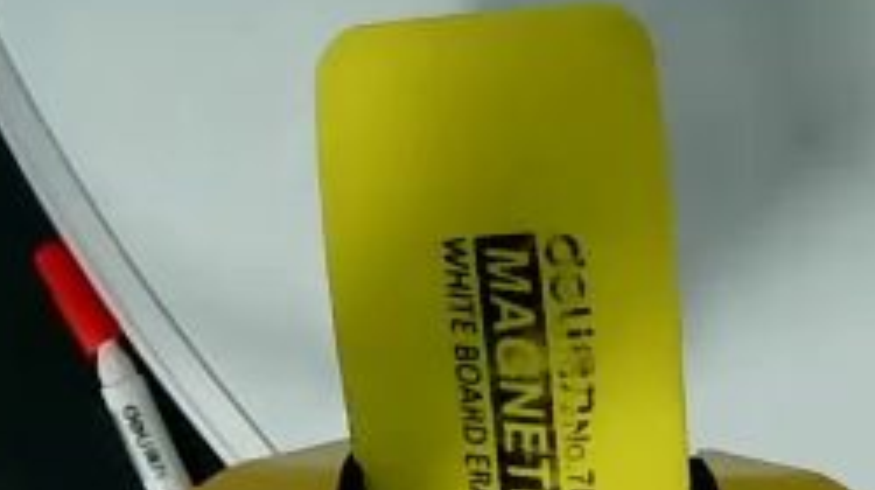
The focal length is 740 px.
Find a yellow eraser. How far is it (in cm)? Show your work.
Location: (491, 148)
Opposite edges: (344, 377), (675, 350)
Size in the image = sqrt((675 - 344)^2 + (377 - 350)^2) = 332 px
Actual size ≈ 4.5 cm
Distance from the camera = focal length * actual size / size in the image = 740 * 4.5 / 332 = 10.0 cm
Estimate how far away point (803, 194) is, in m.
0.184
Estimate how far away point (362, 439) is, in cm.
9.3
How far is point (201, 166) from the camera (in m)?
0.195
